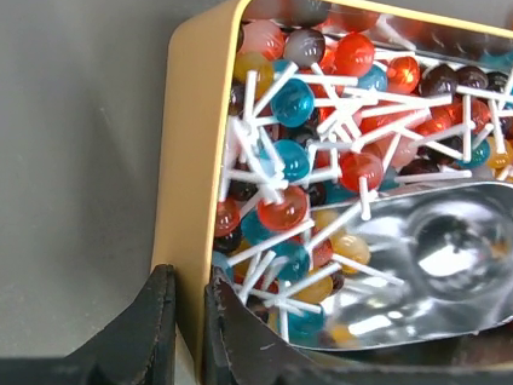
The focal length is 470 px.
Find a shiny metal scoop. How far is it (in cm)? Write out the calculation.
Pixel: (466, 243)
Edges: (422, 184), (437, 338)
Size in pixels = √((437 - 422)² + (338 - 184)²) = 155 px
True size ≈ 5.9 cm
Distance = focal length × true size / size in pixels = 470 × 5.9 / 155 = 17.9 cm
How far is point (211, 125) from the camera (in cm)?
12.3
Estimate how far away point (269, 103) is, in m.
0.15
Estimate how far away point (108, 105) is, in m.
0.16
